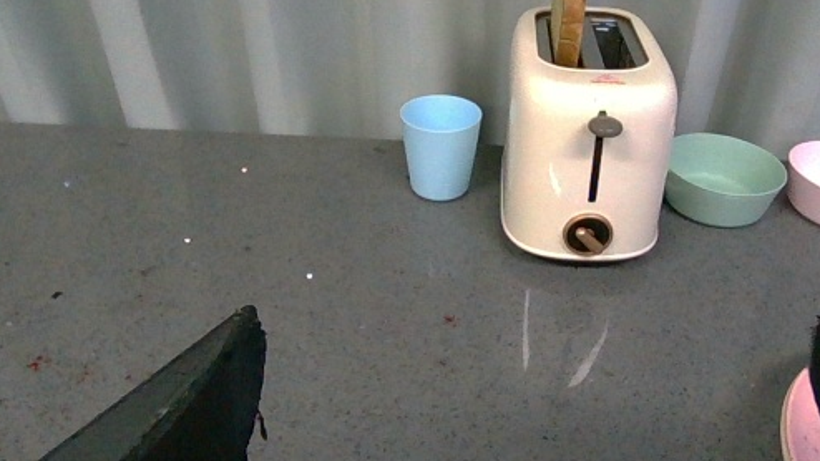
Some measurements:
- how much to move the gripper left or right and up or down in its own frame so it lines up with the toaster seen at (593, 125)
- Move the gripper 0.074 m right and 0.123 m down.
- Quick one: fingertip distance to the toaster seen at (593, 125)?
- Around 0.379 m to the toaster seen at (593, 125).
